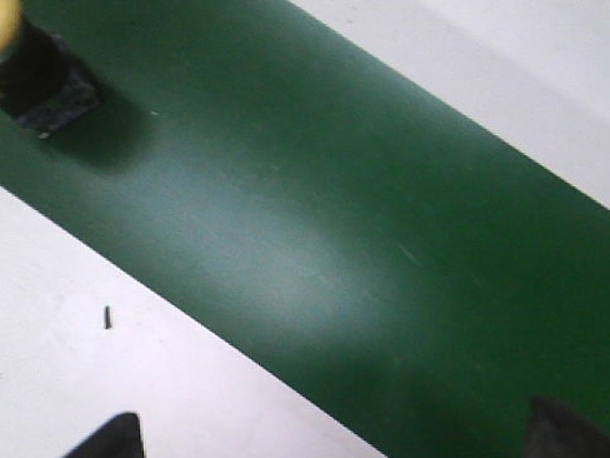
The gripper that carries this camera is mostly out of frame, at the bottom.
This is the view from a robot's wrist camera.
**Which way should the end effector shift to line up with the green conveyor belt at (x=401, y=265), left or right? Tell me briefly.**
Right, that's it.

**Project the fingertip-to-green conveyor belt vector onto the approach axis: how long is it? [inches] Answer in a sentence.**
The green conveyor belt is 6.6 in ahead.

